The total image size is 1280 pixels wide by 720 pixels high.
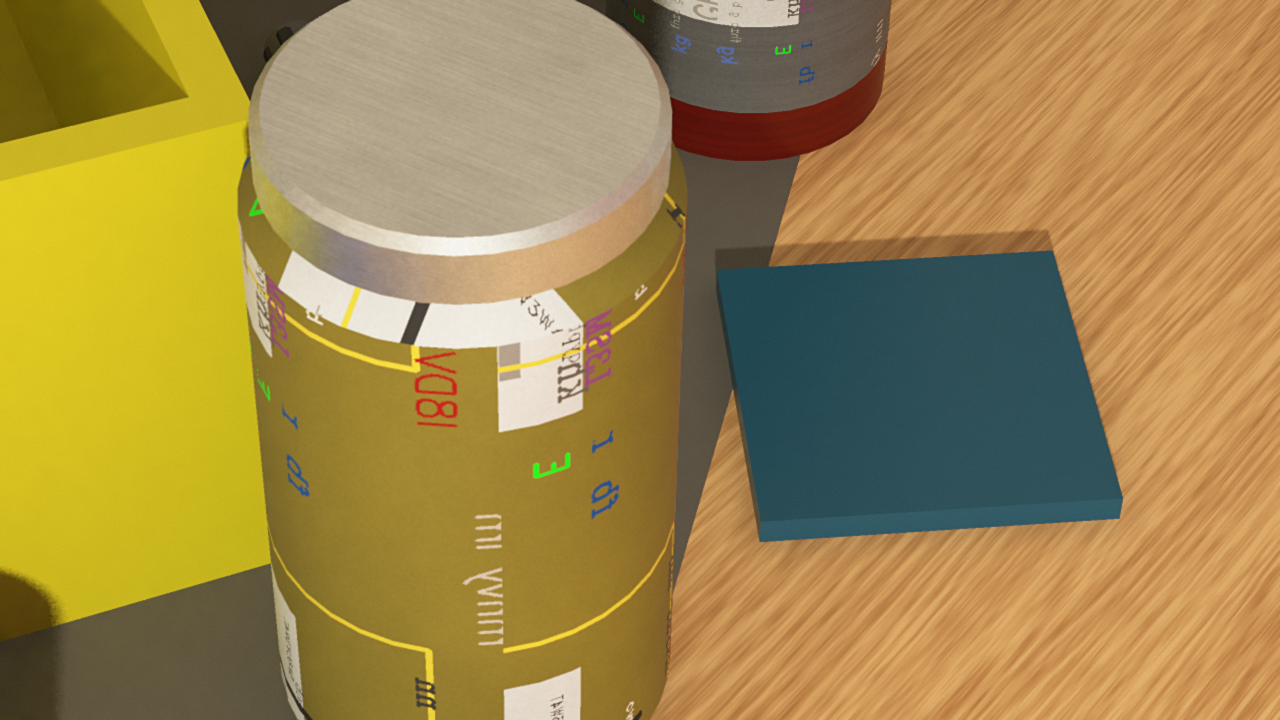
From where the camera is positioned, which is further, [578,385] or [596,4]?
[596,4]

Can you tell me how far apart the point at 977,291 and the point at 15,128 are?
230 millimetres

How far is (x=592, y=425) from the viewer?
1.820 feet

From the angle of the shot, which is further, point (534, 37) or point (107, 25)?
point (107, 25)

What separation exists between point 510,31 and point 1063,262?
0.720ft

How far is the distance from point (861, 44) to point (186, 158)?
217 mm

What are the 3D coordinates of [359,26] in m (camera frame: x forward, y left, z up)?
(0.558, 0.049, 0.058)

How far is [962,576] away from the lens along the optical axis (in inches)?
26.39

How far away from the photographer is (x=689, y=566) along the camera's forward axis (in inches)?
26.41

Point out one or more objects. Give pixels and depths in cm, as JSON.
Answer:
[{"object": "jar", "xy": [467, 360], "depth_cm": 53.3}]

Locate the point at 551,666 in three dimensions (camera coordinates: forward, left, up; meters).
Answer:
(0.594, 0.016, -0.057)

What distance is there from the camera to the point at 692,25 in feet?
2.416

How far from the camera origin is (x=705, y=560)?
0.672 meters

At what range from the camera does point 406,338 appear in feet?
1.744

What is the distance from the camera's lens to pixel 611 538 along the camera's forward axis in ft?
1.902

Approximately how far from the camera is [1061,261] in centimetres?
73.9

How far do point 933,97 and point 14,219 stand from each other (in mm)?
274

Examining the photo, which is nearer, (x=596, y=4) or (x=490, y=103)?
(x=490, y=103)
